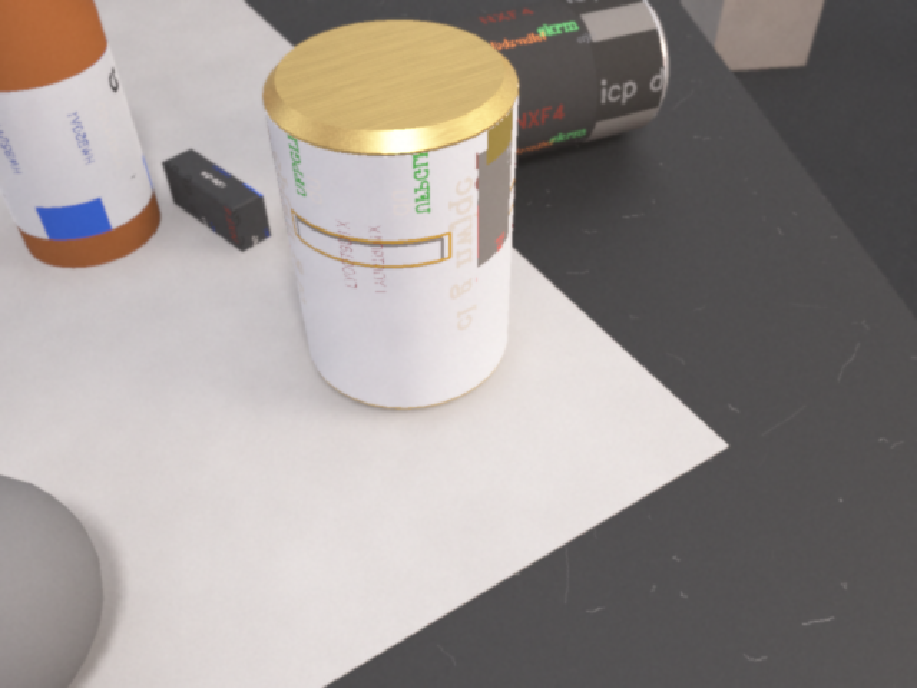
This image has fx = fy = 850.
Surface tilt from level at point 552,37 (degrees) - 31 degrees
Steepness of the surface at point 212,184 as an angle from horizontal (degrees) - 1 degree
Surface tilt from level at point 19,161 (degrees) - 90 degrees
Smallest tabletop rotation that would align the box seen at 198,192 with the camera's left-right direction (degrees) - 44 degrees
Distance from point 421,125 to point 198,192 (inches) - 7 inches
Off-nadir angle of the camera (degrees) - 45 degrees
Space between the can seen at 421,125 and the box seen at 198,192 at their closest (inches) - 2 inches
